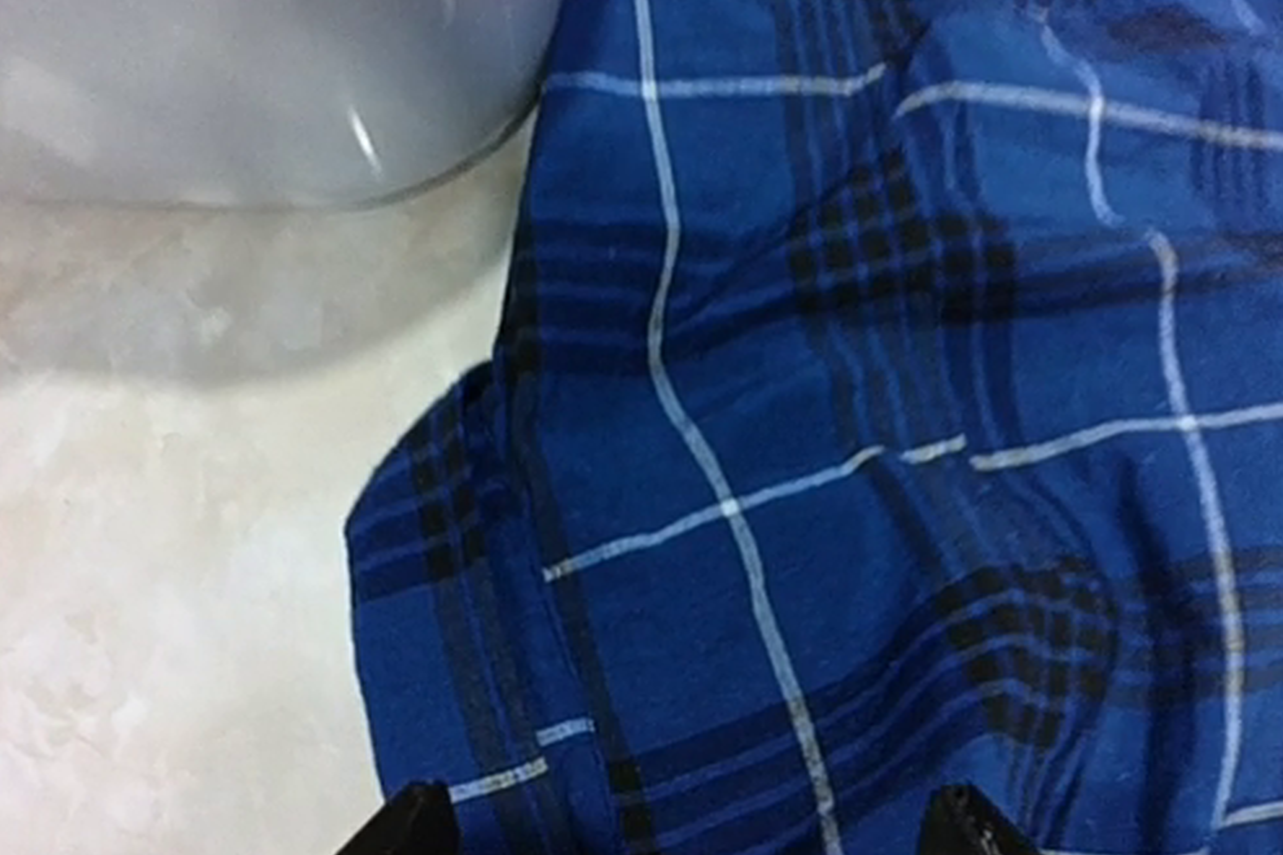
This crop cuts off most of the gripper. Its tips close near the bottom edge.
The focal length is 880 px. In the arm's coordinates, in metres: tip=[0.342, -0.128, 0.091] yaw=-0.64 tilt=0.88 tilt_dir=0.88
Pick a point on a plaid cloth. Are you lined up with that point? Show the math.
Plaid cloth: at (994, 397)
Spot straight below the gripper: (666, 806)
Error right in the picture ≈ 0.075 m
Error up in the picture ≈ 0.088 m
Picture right, in the arm's axes = (cos(yaw), sin(yaw)) = (cos(-0.64), sin(-0.64)) = (0.802, -0.597)
Picture up, in the arm's axes = (-sin(yaw), cos(yaw)) = (0.597, 0.802)
Move = error right × picture right + error up × picture up = 0.075 × (0.802, -0.597) + 0.088 × (0.597, 0.802) = (0.113, 0.026) m
Goal = tip + move = (0.342, -0.128) + (0.113, 0.026) = (0.455, -0.102) m
Distance to move = √(0.113² + 0.026²) = 0.116 m
Lined up (within 0.02 m)? 0.116 ≥ 0.02, so no
